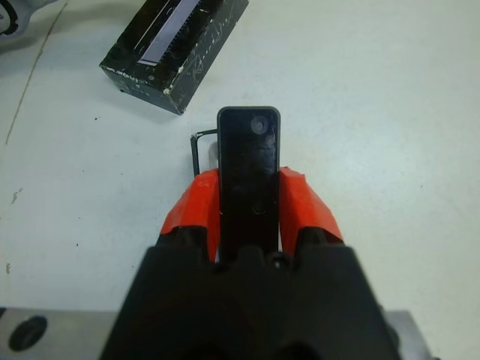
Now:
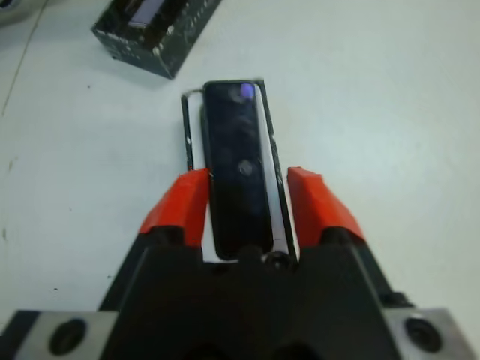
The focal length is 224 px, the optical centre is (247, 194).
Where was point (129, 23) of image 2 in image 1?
[139, 62]
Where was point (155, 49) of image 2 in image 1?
[166, 90]
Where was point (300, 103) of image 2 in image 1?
[306, 141]
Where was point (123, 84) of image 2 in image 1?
[131, 118]
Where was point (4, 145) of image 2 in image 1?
[7, 177]
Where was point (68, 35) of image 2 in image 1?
[75, 65]
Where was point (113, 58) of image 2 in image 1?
[121, 91]
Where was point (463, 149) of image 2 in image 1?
[465, 189]
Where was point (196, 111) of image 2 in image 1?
[205, 152]
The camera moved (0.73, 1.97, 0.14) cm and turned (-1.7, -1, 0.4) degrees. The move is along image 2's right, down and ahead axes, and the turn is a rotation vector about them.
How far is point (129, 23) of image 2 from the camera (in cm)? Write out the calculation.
In image 1: (139, 62)
Lens distortion: small
Corrected for the turn = (139, 62) rotated by (1.7, 1, -0.4) degrees = (141, 55)
Parallax in y = 55 - 23 = 32 px
Pixels from centre = 55 - 194 = -139 px
Depth = (focal length × move down - pixels from centre × move ahead) / parallax = (224 × 1.97 - (-139) × 0.14) / 32 = (441.28 - (-19.46)) / 32 = 460.74 / 32 = 14.4 cm
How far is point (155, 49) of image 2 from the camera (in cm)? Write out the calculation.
In image 1: (166, 90)
Lens distortion: small
Corrected for the turn = (166, 90) rotated by (1.7, 1, -0.4) degrees = (169, 83)
Parallax in y = 83 - 49 = 34 px
Pixels from centre = 83 - 194 = -111 px
Depth = (focal length × move down - pixels from centre × move ahead) / parallax = (224 × 1.97 - (-111) × 0.14) / 34 = (441.28 - (-15.54)) / 34 = 456.82 / 34 = 13.4 cm
